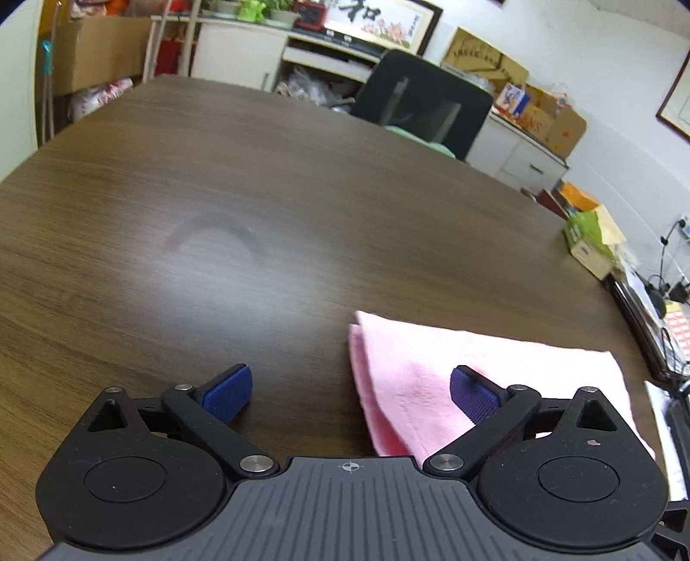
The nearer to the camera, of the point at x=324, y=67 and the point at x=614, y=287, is the point at x=614, y=287.
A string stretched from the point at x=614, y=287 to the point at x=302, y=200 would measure 59.5cm.
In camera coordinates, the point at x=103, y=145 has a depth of 22.7cm.
